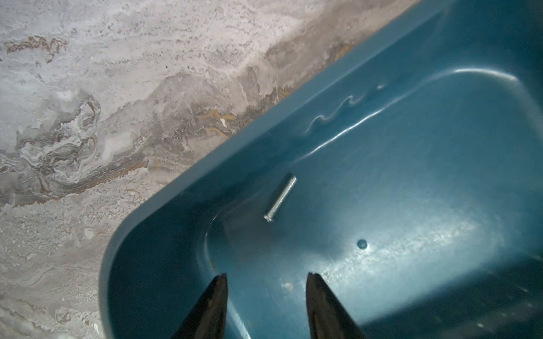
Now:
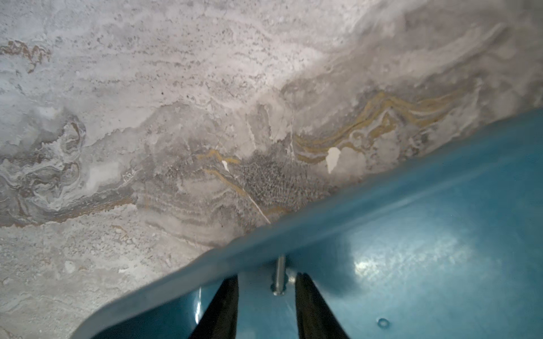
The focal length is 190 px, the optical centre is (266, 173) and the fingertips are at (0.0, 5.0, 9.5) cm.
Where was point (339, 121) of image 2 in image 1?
[315, 73]
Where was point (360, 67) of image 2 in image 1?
[328, 27]
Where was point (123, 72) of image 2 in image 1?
[132, 53]
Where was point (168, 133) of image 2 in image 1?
[173, 100]
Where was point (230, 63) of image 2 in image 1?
[223, 35]
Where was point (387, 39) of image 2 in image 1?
[347, 2]
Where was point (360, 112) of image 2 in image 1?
[331, 64]
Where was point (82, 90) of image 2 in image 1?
[96, 72]
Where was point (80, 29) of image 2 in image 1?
[93, 20]
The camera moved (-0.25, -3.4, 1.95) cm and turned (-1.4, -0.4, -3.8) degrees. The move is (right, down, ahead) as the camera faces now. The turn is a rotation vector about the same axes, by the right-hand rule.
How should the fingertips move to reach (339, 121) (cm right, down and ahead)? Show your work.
Same point in image 1: (315, 73)
Lens distortion: small, but non-square pixels can throw off triangulation
Depth by eye ≈ 9.7 cm
Right of the camera ≈ 3.7 cm
Down from the camera ≈ -2.5 cm
Offset = (right, down, depth) - fingertips = (3.7, -2.5, 9.7) - (0.0, 5.0, 9.5) = (3.7, -7.5, 0.2) cm
Would the fingertips close on that exact spot? no
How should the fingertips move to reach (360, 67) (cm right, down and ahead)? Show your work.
Same point in image 1: (328, 27)
Lens distortion: small, but non-square pixels can throw off triangulation
Depth by eye ≈ 9.3 cm
Right of the camera ≈ 4.6 cm
Down from the camera ≈ -4.8 cm
Offset = (right, down, depth) - fingertips = (4.6, -4.8, 9.3) - (0.0, 5.0, 9.5) = (4.6, -9.8, -0.2) cm
Would the fingertips close on that exact spot? no
